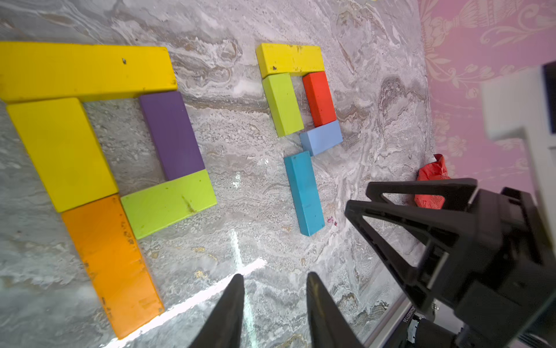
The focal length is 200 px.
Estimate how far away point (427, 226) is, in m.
0.120
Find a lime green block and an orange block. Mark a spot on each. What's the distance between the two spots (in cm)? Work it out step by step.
Lime green block: at (168, 202), depth ≈ 14.6 cm
Orange block: at (97, 224), depth ≈ 12.4 cm
Offset in the image plane ≈ 3.5 cm
Depth offset = 14.6 − 12.4 = 2.2 cm
Straight-line distance = √(offset in the image plane² + depth offset²) = √(3.5² + 2.2²) = 4.1 cm
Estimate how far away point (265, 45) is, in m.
0.200
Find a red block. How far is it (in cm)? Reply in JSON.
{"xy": [315, 82], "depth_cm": 23.9}
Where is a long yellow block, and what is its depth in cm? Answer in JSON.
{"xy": [91, 73], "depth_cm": 12.4}
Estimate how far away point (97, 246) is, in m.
0.123
